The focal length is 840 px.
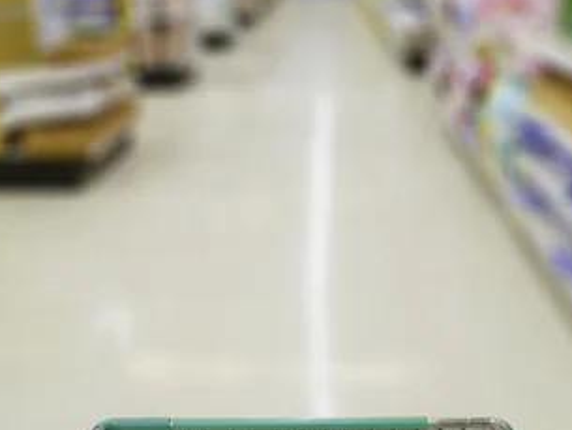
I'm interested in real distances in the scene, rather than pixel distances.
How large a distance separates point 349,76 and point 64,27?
13.1 ft

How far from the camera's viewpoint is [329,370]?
2.74m

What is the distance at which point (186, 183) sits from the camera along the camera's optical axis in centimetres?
497

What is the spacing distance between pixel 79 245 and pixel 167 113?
10.9ft

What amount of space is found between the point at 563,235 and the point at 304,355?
1278mm

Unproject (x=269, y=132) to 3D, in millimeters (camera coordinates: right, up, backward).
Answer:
(-126, 618, -6258)

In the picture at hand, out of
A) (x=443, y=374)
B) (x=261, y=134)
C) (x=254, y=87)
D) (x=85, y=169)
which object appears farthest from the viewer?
(x=254, y=87)

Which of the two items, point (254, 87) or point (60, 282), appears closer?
point (60, 282)

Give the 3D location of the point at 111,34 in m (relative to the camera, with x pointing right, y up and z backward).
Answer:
(-1.21, 1.25, -5.79)

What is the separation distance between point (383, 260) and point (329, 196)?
101cm

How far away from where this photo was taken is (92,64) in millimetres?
4881

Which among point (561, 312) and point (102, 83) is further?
point (102, 83)

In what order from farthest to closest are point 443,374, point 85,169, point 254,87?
1. point 254,87
2. point 85,169
3. point 443,374

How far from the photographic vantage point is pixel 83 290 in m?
3.42

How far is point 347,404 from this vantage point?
8.32 feet

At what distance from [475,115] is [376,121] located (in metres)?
1.62

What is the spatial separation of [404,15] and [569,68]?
619 centimetres

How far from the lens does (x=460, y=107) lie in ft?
17.4

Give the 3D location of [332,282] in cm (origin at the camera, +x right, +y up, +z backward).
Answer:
(19, -28, -346)

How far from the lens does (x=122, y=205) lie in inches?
179

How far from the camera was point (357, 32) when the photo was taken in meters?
13.3

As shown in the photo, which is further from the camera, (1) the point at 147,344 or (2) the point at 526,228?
(2) the point at 526,228

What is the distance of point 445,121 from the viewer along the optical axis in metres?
6.24
